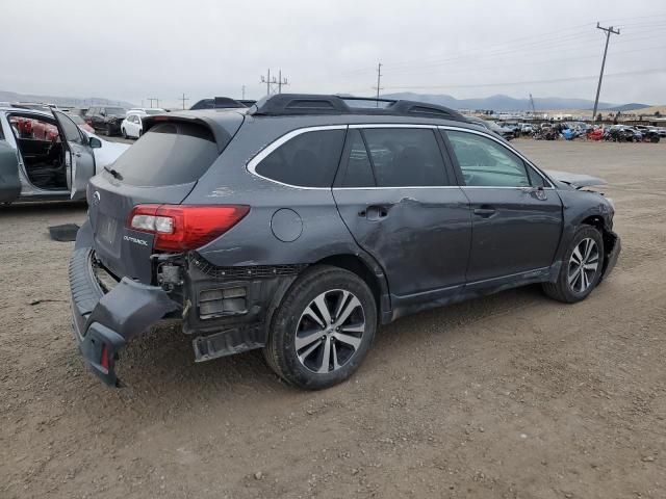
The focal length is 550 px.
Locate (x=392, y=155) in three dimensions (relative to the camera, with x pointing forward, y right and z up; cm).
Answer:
(364, 39, 62)

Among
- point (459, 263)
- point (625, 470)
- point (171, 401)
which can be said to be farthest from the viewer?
point (459, 263)

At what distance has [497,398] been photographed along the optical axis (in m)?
3.31

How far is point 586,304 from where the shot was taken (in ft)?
16.2

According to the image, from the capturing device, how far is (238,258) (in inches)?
113

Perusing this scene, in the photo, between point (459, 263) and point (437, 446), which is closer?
point (437, 446)

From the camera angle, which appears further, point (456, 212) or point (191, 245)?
point (456, 212)

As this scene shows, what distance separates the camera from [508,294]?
513cm

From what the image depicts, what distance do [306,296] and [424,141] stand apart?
57.9 inches

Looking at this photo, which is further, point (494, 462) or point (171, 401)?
point (171, 401)

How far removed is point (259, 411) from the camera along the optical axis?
10.3ft

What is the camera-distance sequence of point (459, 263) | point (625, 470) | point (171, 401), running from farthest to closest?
point (459, 263) > point (171, 401) > point (625, 470)

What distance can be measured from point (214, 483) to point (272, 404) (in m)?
0.71

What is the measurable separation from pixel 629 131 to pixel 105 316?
50.9 m

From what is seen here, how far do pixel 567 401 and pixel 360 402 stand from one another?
4.05ft

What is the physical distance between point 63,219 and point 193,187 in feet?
20.4

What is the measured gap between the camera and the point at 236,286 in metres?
2.92

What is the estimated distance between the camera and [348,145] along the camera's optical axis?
344 centimetres

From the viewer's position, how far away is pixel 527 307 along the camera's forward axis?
4.83m

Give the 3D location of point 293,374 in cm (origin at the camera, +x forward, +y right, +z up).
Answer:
(318, -23, -72)

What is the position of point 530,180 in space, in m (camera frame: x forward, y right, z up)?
(4.44, 1.59, 0.56)

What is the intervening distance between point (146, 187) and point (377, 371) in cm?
184

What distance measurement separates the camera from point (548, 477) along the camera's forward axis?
2.62 metres
